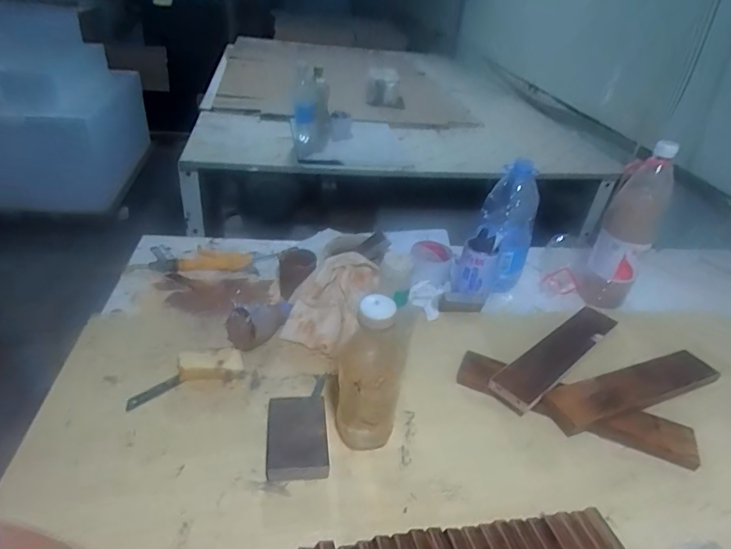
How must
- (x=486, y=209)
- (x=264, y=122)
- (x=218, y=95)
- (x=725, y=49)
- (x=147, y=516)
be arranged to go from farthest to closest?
(x=218, y=95), (x=264, y=122), (x=725, y=49), (x=486, y=209), (x=147, y=516)

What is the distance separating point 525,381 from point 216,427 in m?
0.416

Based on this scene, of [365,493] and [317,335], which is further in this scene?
[317,335]

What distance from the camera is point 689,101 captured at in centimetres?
118.9

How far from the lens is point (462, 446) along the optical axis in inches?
22.92

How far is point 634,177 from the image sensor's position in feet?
2.588

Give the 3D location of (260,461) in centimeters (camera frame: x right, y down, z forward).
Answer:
(-12.3, 21.8, 53.9)

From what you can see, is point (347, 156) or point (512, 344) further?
point (347, 156)

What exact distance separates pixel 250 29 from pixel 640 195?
7.161ft

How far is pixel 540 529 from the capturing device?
0.447m

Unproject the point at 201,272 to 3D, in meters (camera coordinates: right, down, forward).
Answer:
(-0.299, -0.004, 0.840)

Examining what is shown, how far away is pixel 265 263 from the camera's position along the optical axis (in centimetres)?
88.7

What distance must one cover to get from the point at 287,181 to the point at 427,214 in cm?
50.1

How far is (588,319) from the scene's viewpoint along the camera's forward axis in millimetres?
791

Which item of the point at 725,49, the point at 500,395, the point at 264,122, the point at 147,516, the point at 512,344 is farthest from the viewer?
the point at 264,122

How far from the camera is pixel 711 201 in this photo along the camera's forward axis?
1103mm

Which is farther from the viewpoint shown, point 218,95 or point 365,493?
point 218,95

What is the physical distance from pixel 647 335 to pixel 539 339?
0.204 metres

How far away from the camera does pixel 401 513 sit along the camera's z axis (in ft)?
1.666

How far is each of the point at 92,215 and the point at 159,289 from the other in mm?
1667

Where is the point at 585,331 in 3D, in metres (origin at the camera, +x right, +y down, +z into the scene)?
(0.360, 0.093, 0.756)

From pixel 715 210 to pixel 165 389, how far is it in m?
1.243

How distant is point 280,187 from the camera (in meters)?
1.408
